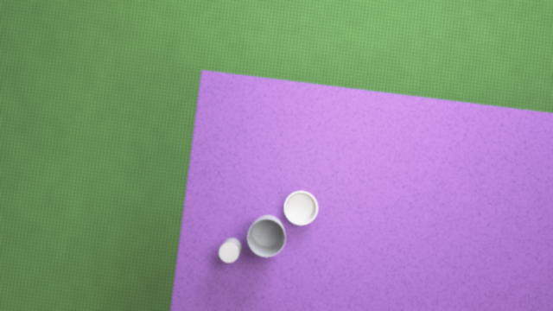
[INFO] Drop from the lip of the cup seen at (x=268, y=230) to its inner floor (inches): 4
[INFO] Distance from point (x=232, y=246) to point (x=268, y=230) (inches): 4
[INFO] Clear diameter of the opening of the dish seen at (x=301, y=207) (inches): 3
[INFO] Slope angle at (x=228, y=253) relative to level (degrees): 0
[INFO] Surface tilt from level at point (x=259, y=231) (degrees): 0
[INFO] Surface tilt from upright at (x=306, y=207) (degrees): 90
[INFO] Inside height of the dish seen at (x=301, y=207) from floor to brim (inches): 1
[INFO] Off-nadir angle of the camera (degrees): 2
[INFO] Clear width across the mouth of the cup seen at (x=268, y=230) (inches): 3
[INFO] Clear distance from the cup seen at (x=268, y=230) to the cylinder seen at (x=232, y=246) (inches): 1
